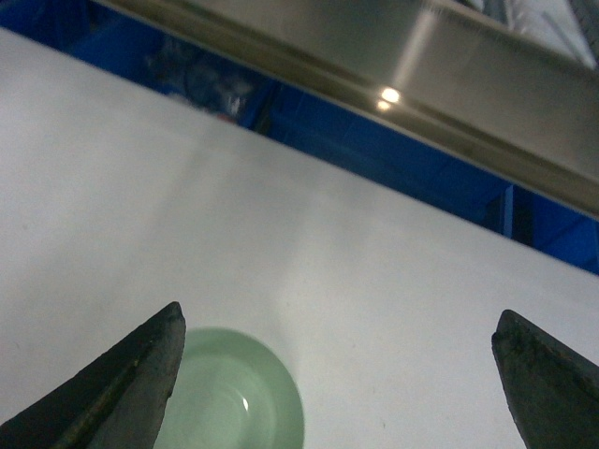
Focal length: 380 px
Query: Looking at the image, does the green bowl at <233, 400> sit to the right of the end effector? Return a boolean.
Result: false
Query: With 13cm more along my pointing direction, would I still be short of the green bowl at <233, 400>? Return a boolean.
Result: false
